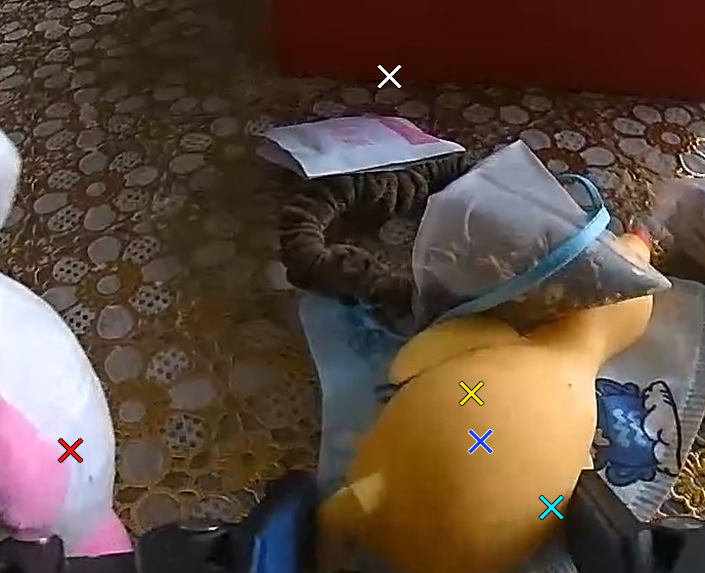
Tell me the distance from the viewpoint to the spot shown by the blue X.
136mm
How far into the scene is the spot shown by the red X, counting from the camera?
122mm
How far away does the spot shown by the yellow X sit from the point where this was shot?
142mm
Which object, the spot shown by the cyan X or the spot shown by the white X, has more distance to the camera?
the spot shown by the white X
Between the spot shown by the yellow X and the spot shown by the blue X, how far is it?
10mm
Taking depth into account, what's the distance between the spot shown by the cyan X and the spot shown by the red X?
87mm
